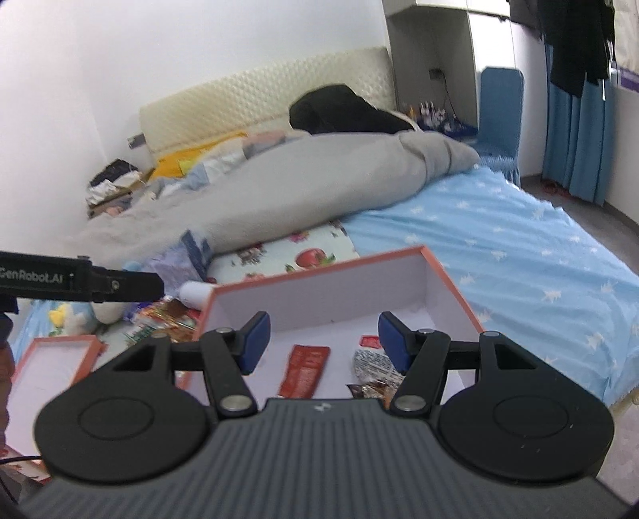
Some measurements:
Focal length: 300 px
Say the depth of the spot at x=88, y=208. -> Depth: 1599 mm.
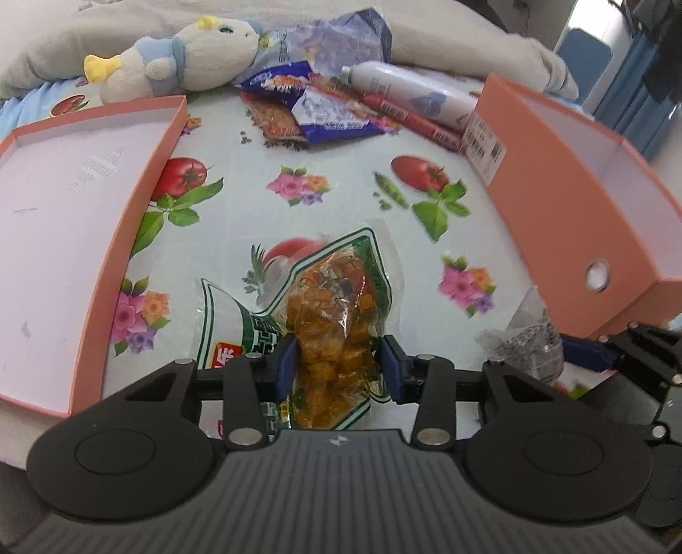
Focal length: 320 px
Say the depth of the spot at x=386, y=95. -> Depth: 403 mm.
